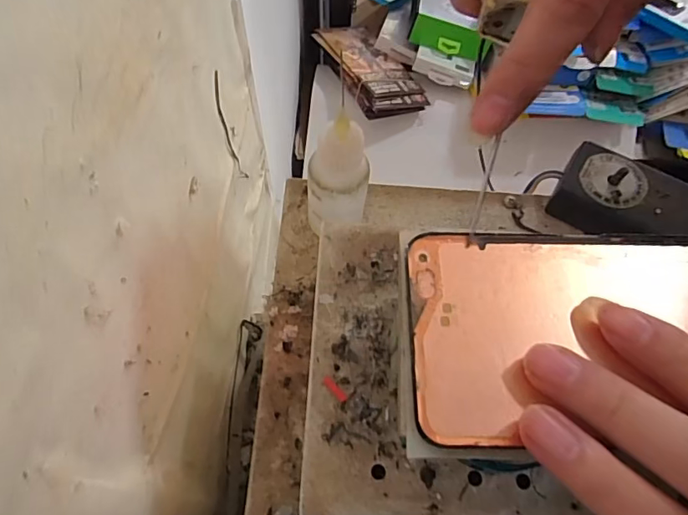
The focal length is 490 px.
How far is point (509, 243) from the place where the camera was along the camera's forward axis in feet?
0.610

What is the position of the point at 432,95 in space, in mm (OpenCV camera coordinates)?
(157, -288, 876)

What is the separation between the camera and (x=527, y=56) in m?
0.166

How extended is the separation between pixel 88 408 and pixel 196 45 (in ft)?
0.743

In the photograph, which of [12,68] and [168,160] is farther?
[168,160]

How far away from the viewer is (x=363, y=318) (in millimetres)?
229

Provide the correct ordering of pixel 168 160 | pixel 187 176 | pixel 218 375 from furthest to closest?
pixel 218 375 → pixel 187 176 → pixel 168 160

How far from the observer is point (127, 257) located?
23.9 centimetres

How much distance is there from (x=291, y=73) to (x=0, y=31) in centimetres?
79.6

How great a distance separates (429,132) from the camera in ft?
2.923

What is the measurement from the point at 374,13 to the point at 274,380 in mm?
949

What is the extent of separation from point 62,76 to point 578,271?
0.661ft

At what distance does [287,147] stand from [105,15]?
0.690 m

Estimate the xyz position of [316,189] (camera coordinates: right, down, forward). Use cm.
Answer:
(-1.6, -3.8, 27.7)

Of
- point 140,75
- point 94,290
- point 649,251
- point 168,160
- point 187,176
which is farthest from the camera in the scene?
point 187,176

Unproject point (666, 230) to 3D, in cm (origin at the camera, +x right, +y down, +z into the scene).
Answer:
(19.8, -1.7, 30.9)

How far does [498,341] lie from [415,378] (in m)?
0.032

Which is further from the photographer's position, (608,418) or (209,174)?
(209,174)

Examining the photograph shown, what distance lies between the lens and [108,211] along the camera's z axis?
0.711ft

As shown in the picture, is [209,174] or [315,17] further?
[315,17]

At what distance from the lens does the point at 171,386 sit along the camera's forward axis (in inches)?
12.11

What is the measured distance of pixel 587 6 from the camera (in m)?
0.157

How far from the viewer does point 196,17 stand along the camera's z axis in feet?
1.013
